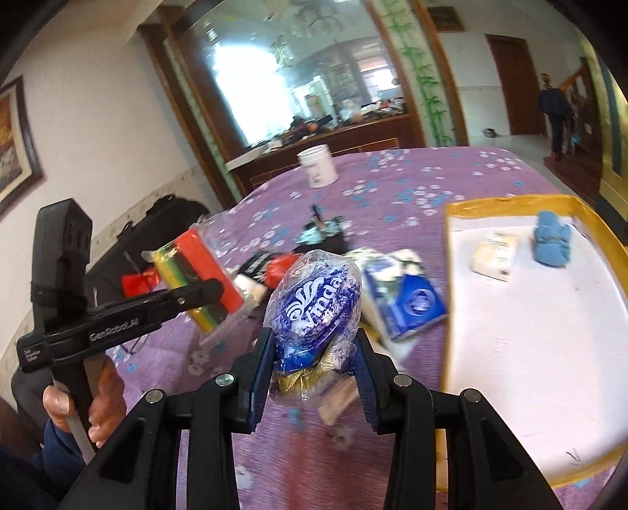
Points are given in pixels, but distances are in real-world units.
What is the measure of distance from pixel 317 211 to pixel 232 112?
1.719 meters

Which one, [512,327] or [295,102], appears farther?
[295,102]

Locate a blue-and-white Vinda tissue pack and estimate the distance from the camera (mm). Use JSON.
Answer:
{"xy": [314, 310], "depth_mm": 109}

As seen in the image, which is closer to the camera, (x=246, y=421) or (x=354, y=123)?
(x=246, y=421)

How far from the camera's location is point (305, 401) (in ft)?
0.342

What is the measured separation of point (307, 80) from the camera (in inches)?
44.77

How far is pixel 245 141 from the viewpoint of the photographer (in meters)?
1.593

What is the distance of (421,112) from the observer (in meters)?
1.033

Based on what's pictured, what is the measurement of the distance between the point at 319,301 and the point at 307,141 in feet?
4.351

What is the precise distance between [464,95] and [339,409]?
488.6 cm

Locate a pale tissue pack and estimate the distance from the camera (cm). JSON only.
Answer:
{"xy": [495, 255], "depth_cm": 20.0}

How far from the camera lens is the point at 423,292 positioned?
18.8cm

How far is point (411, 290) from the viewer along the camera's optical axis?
19.0 cm

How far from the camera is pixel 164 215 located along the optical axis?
4.412 feet

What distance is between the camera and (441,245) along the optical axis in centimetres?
27.9

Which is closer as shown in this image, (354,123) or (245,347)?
(245,347)

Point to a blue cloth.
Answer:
[552, 241]

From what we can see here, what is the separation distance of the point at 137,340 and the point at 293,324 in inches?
16.86

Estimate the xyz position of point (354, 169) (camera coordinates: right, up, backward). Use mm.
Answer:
(134, 304, -668)

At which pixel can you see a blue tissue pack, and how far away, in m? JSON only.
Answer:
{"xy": [404, 306], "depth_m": 0.184}

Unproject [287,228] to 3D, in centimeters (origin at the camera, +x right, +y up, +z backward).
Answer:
(-4.6, 8.8, -49.6)
